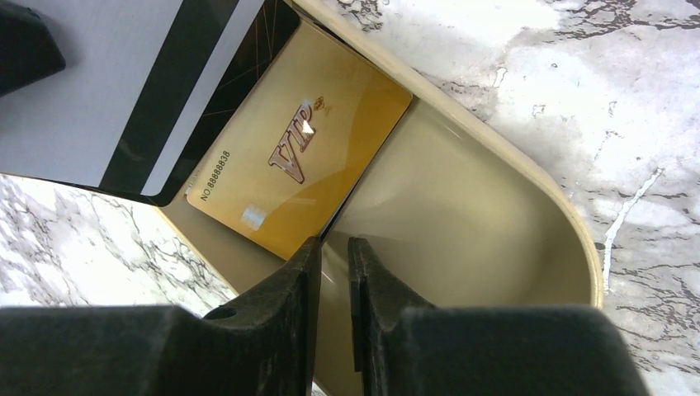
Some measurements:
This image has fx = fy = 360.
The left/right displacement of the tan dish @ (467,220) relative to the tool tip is 0.050 m right.
